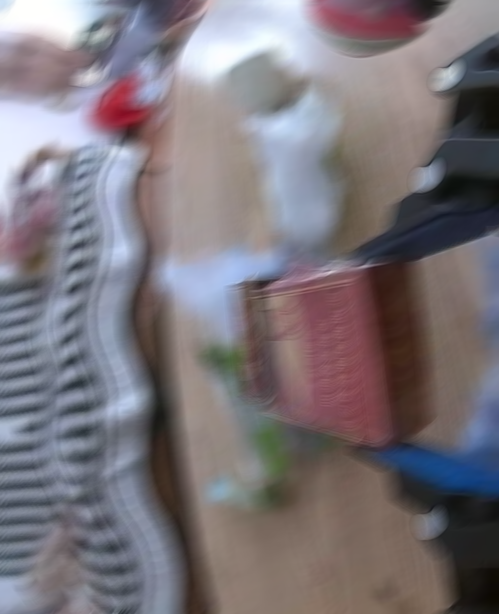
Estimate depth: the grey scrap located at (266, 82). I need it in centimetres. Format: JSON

{"value_cm": 29.0}

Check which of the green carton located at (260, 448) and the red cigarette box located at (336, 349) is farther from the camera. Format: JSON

{"value": "green carton"}

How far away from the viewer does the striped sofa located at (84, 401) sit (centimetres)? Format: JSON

{"value_cm": 81.8}

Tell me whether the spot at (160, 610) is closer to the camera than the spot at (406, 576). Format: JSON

{"value": false}

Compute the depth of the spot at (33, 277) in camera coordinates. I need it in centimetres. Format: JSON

{"value_cm": 127.9}

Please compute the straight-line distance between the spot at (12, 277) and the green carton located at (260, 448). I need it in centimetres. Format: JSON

{"value_cm": 140.0}

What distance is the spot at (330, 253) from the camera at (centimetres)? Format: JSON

{"value_cm": 27.0}

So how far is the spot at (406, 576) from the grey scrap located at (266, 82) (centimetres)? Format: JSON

{"value_cm": 42.4}

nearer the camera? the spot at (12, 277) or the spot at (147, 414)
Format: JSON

{"value": "spot at (147, 414)"}

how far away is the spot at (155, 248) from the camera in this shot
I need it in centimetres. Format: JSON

{"value_cm": 120.0}

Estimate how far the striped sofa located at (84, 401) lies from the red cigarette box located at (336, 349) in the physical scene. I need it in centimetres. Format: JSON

{"value_cm": 86.2}

